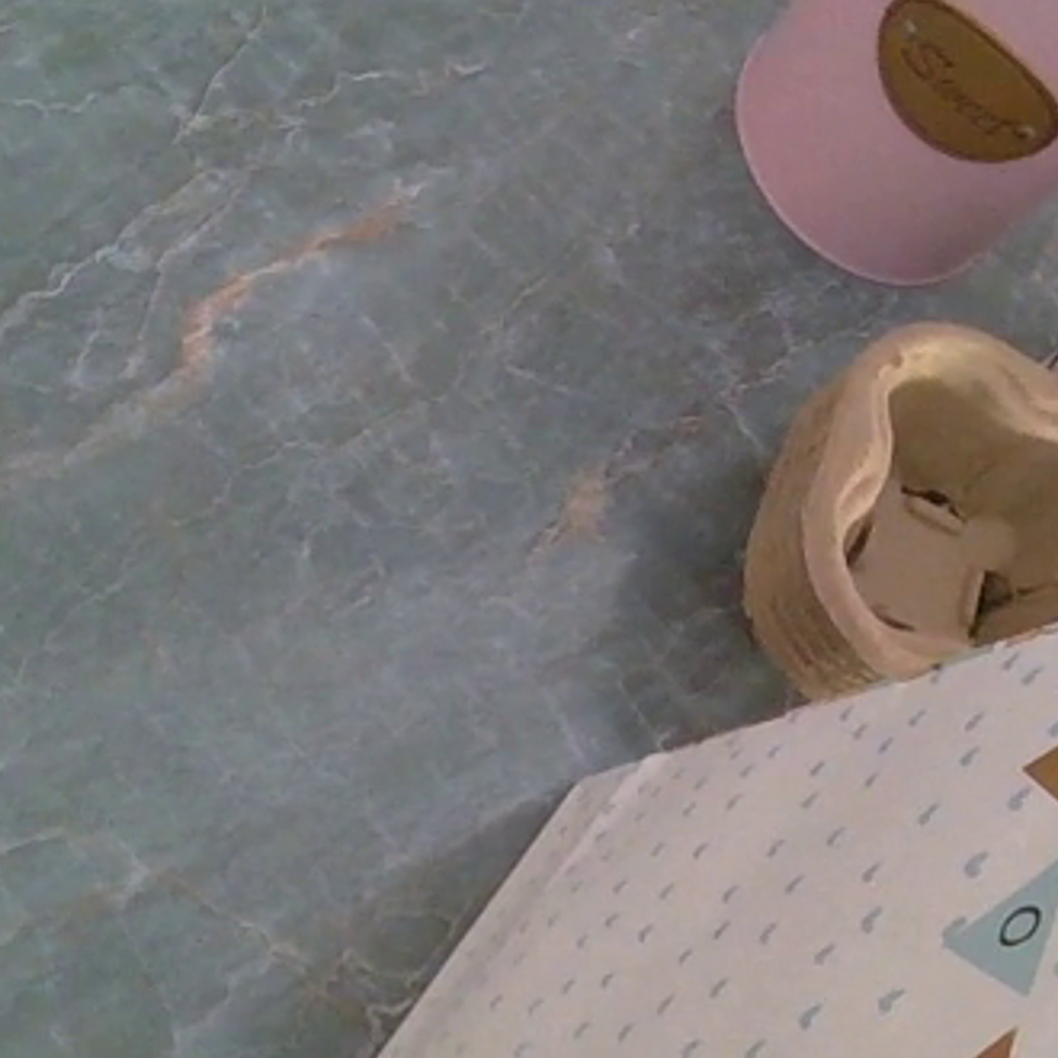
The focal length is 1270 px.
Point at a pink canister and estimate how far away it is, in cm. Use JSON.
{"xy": [985, 30], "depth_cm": 32.6}
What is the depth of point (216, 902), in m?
0.303
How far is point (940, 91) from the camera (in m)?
0.348
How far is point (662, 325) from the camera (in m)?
0.391
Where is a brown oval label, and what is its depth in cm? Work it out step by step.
Location: (960, 88)
Endpoints: (886, 15), (1026, 156)
Size in the image = √((1026 − 886)² + (156 − 15)²) = 199 px
True size ≈ 5.5 cm
Depth = focal length × true size ÷ size in the image = 1270 × 5.5 ÷ 199 = 35.1 cm
